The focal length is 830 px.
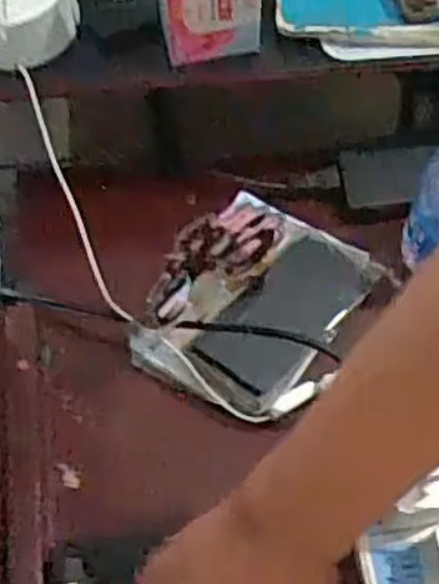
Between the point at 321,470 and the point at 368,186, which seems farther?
the point at 368,186

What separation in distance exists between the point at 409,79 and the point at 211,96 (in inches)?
5.88

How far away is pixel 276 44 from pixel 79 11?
14.1cm

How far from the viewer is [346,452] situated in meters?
0.356

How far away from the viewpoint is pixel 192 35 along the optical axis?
596 millimetres

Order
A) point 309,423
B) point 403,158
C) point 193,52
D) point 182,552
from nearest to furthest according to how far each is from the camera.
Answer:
1. point 309,423
2. point 182,552
3. point 193,52
4. point 403,158

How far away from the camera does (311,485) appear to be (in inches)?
14.47

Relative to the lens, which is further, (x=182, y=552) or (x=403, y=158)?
(x=403, y=158)

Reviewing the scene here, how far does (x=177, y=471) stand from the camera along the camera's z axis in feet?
2.026

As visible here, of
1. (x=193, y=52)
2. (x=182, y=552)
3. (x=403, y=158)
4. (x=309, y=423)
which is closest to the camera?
(x=309, y=423)

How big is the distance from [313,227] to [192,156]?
11.6 cm

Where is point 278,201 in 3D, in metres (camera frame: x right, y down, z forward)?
(0.049, -0.074, 0.693)

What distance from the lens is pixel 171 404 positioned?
2.057 feet

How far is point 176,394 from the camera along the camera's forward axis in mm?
633

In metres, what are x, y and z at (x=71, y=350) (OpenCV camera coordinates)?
(-0.111, 0.045, 0.637)

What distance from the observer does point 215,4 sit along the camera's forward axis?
577mm

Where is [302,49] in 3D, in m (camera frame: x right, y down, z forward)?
(0.061, -0.175, 0.618)

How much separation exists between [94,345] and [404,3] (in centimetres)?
34.0

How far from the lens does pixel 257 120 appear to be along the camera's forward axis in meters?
0.652

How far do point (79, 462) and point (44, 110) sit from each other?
0.858ft

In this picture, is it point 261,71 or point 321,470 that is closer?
point 321,470

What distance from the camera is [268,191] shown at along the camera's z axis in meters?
0.690

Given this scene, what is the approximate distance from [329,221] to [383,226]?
0.148ft
